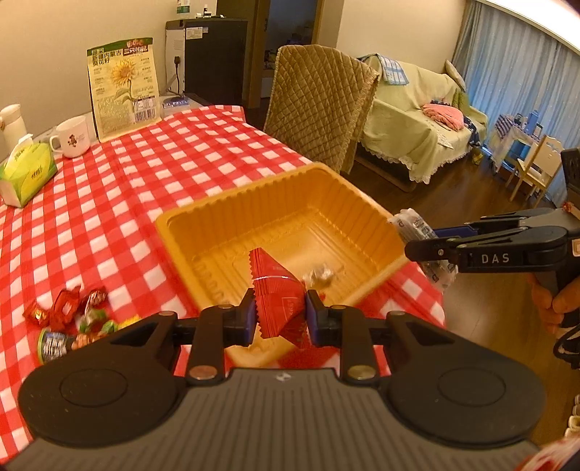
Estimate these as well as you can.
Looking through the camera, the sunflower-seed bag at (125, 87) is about 55.5 cm away.
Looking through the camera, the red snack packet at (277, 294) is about 13.0 cm away.
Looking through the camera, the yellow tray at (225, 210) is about 35.4 cm away.
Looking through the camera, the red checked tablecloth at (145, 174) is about 47.4 cm away.
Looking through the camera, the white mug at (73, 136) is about 46.5 cm away.
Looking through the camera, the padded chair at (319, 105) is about 93.6 cm away.
